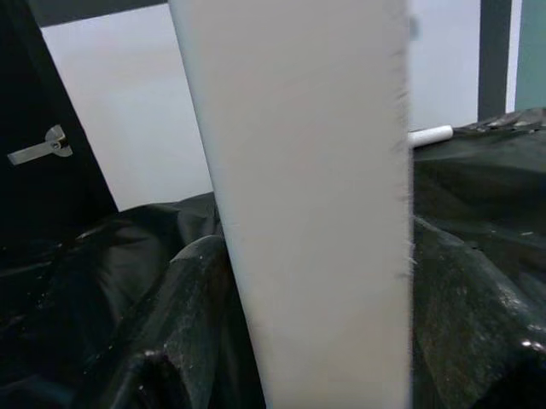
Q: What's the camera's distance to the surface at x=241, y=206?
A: 0.070 m
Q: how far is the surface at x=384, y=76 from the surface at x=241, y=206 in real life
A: 0.036 m
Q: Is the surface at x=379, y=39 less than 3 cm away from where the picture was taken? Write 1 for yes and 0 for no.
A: 0
